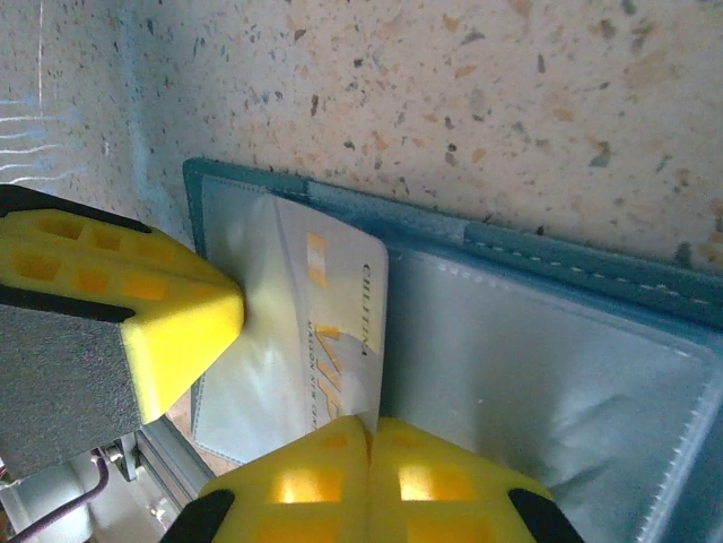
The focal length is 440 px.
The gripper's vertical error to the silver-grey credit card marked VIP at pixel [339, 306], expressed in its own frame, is 2.4cm up.
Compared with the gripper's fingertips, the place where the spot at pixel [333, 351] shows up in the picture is higher.
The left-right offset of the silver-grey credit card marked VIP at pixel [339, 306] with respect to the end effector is 0.7cm left.
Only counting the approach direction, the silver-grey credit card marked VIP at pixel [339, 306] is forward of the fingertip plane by 1.5cm.
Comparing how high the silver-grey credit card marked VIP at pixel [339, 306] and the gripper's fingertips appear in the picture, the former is higher.
